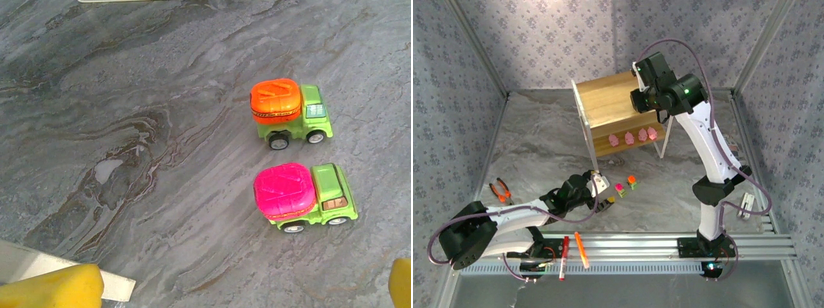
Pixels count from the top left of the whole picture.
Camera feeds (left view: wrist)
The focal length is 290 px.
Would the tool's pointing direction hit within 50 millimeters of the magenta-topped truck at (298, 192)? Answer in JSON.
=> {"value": true}
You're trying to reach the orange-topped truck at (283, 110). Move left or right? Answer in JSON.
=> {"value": "right"}
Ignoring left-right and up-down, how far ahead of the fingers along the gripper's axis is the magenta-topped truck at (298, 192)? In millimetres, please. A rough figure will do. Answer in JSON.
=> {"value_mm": 49}
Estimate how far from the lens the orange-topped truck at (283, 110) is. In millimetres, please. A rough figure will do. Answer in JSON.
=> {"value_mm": 165}
